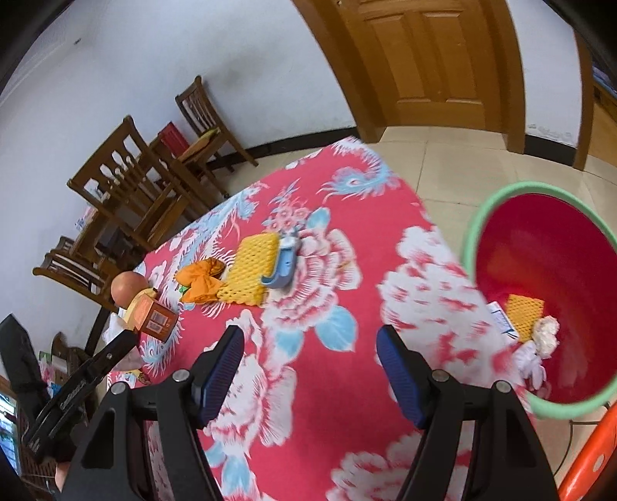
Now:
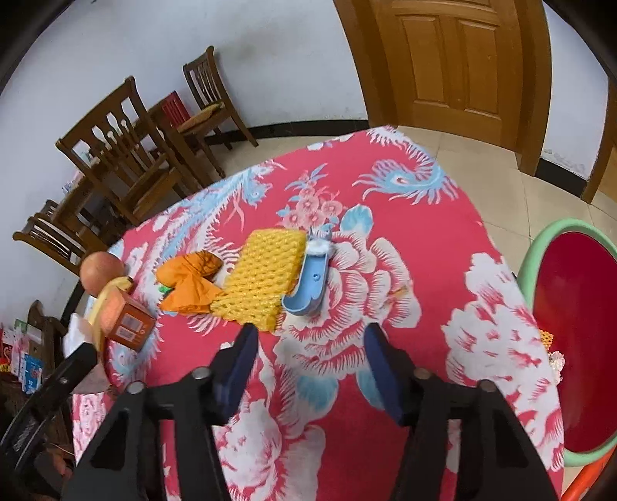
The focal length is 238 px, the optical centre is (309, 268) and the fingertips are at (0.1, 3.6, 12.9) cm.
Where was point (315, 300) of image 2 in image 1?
[285, 278]
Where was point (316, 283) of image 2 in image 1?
[288, 267]
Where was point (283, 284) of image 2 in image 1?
[264, 271]
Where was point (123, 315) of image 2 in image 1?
[152, 312]
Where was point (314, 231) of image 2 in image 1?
[287, 232]
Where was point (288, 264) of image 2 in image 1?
[267, 257]
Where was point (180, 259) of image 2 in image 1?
[193, 265]
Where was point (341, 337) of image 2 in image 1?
[305, 302]
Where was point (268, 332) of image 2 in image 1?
[256, 306]
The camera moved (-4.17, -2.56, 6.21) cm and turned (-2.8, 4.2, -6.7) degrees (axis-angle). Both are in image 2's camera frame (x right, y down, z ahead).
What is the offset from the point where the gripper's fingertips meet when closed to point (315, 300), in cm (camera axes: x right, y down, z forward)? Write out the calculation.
Same point in image 1: (285, 278)
Lens distortion: small
With the camera's turn undone = (285, 278) rotated by (2.8, -4.2, 6.7) degrees = (267, 263)
Disparity in x = 267 - 315 = -48 px
Pixels from centre = 267 - 309 = -42 px
Depth = (focal length × move right - pixels from centre × move ahead) / disparity = (238 × (-4.17) - (-42) × 6.21) / (-48) = (-992.46 - (-260.82)) / (-48) = -731.64 / (-48) = 15.2 cm
Right of the camera = (x - centre x) × depth / focal length = (315 - 309) × 15.2 / 238 = 0.4 cm
Down from the camera = (y - centre y) × depth / focal length = (300 - 268) × 15.2 / 238 = 2.0 cm
Offset = (right, down, depth) - fingertips = (0.4, 2.0, 15.2) - (0.1, 3.6, 12.9) = (0.3, -1.6, 2.3) cm
Is that point where the fingertips would close? no
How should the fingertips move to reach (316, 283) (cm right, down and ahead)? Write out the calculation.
Same point in image 1: (288, 267)
Lens distortion: small
With the camera's turn undone = (288, 267) rotated by (2.8, -4.2, 6.7) degrees = (271, 252)
Disparity in x = 271 - 316 = -45 px
Pixels from centre = 271 - 309 = -38 px
Depth = (focal length × move right - pixels from centre × move ahead) / disparity = (238 × (-4.17) - (-38) × 6.21) / (-45) = (-992.46 - (-235.98)) / (-45) = -756.48 / (-45) = 16.8 cm
Right of the camera = (x - centre x) × depth / focal length = (316 - 309) × 16.8 / 238 = 0.5 cm
Down from the camera = (y - centre y) × depth / focal length = (283 - 268) × 16.8 / 238 = 1.1 cm
Offset = (right, down, depth) - fingertips = (0.5, 1.1, 16.8) - (0.1, 3.6, 12.9) = (0.4, -2.5, 3.9) cm
Is that point where the fingertips would close? no
